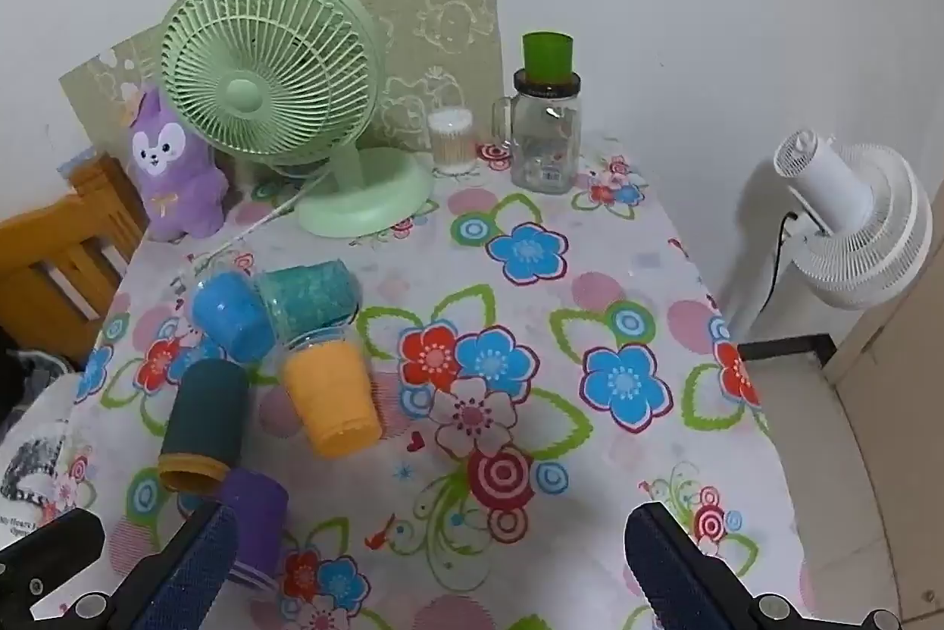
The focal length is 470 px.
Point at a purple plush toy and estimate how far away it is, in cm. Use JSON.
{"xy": [179, 181], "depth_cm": 49.7}
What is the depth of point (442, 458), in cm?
35.5
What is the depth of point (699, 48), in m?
0.450
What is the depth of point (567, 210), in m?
0.495
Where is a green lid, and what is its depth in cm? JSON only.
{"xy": [545, 51], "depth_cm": 37.3}
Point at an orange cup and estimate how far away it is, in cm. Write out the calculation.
Location: (326, 379)
Endpoints: (294, 407), (369, 379)
Apparent size = √((369 − 294)² + (407 − 379)²) = 80 px
Actual size ≈ 6.0 cm
Depth = focal length × actual size ÷ apparent size = 470 × 6.0 ÷ 80 = 35.2 cm
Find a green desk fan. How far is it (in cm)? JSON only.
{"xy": [272, 57], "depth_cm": 28.9}
